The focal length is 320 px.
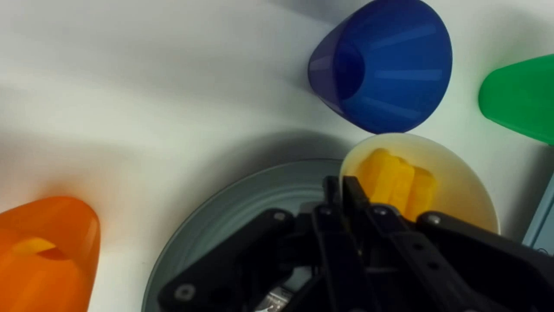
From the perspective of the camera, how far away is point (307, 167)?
0.780 feet

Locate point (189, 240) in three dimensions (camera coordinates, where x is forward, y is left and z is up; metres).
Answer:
(0.231, 0.064, -0.061)

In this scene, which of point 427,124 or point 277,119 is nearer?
point 277,119

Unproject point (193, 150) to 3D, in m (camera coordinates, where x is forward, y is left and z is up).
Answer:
(0.247, 0.066, 0.005)

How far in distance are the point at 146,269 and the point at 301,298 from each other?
216mm

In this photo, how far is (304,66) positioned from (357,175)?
11.2cm

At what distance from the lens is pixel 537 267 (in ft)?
0.306

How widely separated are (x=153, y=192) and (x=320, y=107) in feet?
0.490

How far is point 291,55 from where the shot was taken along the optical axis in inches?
9.75

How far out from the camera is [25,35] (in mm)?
202

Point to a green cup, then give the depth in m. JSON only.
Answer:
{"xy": [521, 100], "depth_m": 0.251}

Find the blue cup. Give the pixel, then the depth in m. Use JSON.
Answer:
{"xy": [390, 71], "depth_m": 0.220}

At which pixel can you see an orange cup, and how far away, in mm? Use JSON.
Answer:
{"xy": [64, 270], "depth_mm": 219}

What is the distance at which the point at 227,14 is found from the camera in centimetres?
22.9

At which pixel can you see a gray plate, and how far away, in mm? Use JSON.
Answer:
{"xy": [190, 247], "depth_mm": 237}

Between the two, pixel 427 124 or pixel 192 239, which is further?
pixel 427 124

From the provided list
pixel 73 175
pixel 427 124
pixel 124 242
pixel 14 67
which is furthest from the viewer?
pixel 427 124

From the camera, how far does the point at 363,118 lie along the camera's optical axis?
0.209 meters

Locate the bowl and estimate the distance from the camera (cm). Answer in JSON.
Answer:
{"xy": [467, 186], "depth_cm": 17.8}

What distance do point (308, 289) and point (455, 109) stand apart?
0.900 feet

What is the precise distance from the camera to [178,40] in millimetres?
225

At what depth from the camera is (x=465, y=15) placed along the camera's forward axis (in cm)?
27.6
